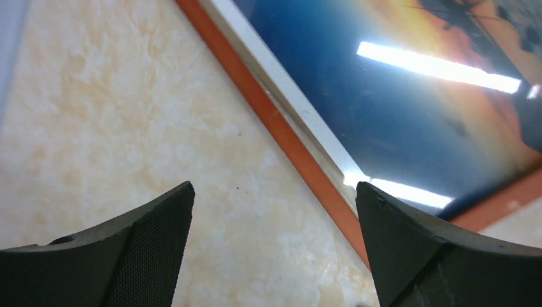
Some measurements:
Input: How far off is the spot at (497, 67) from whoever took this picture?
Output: Roughly 25.1 cm from the viewpoint.
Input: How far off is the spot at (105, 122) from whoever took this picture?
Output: Roughly 32.9 cm from the viewpoint.
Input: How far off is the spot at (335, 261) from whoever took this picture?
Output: Roughly 29.5 cm from the viewpoint.
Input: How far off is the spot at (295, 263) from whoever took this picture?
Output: Roughly 30.2 cm from the viewpoint.
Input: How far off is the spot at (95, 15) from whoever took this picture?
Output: Roughly 32.2 cm from the viewpoint.
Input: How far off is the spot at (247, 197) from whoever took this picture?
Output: Roughly 30.6 cm from the viewpoint.
